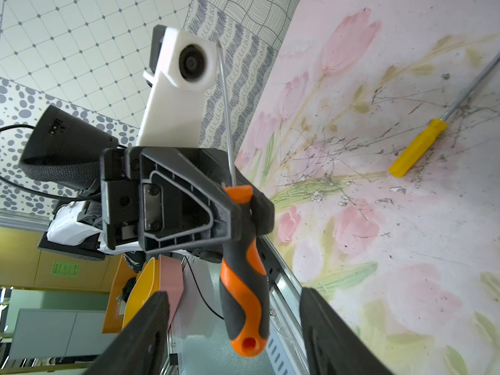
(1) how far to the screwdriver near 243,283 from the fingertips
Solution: 1.5 cm
